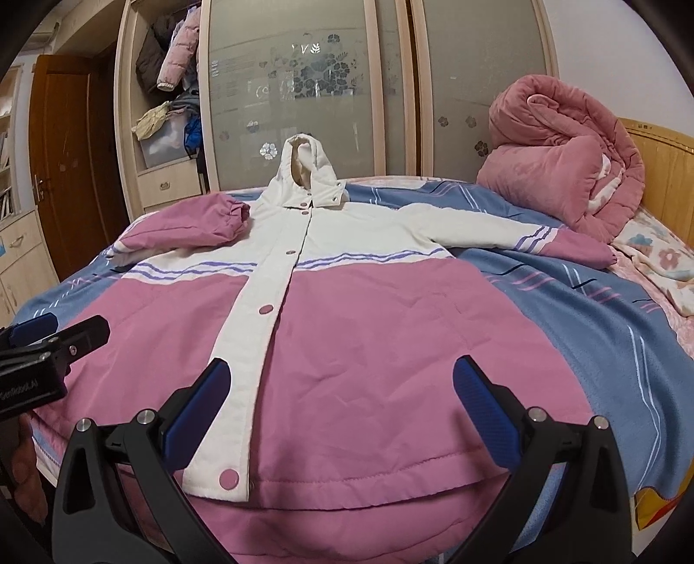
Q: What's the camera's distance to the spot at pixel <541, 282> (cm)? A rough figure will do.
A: The camera is 28 cm from the spot at pixel <541, 282>.
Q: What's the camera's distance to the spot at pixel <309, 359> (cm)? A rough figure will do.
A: The camera is 19 cm from the spot at pixel <309, 359>.
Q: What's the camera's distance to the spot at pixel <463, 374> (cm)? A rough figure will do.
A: The camera is 10 cm from the spot at pixel <463, 374>.
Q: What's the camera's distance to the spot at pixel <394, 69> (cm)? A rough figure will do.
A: The camera is 87 cm from the spot at pixel <394, 69>.
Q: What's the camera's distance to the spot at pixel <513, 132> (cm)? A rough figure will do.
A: The camera is 65 cm from the spot at pixel <513, 132>.
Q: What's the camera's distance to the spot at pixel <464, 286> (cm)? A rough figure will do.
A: The camera is 26 cm from the spot at pixel <464, 286>.
